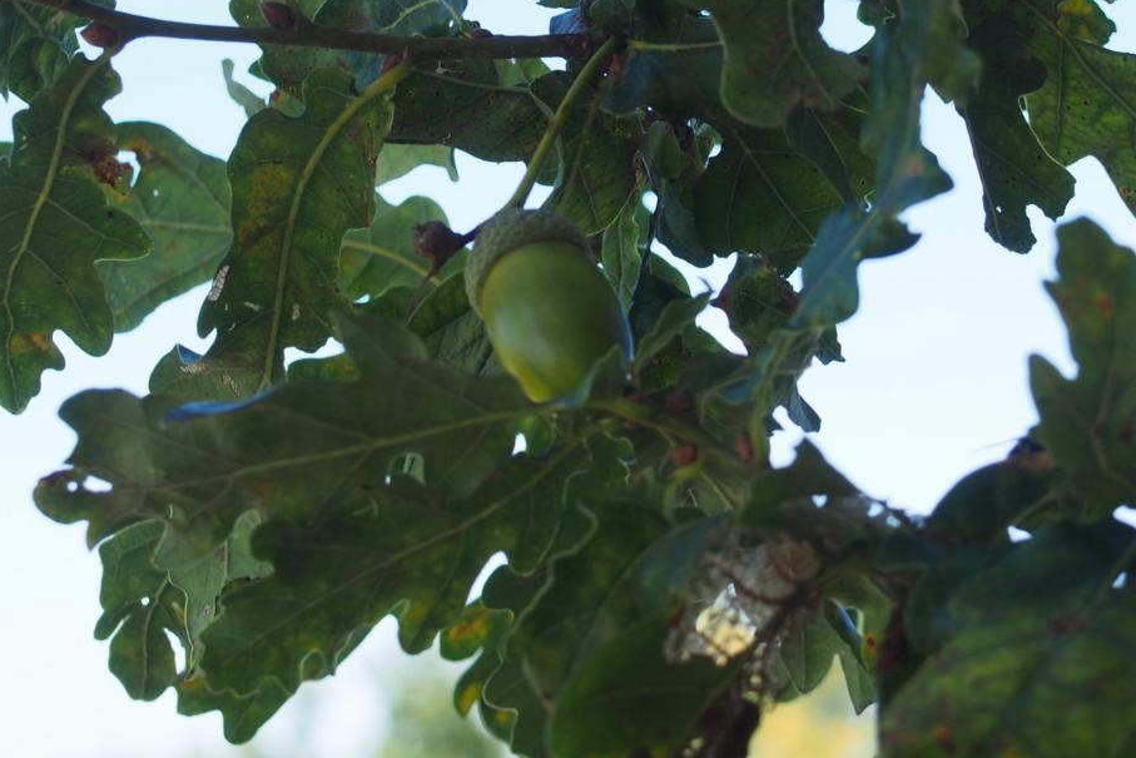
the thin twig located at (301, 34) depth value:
384 mm
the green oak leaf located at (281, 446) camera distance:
327 mm
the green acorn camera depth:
357 mm
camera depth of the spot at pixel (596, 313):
358 mm
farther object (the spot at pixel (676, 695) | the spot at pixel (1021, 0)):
The spot at pixel (1021, 0)
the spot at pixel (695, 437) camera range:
317 mm
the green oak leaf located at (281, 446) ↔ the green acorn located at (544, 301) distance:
48 mm
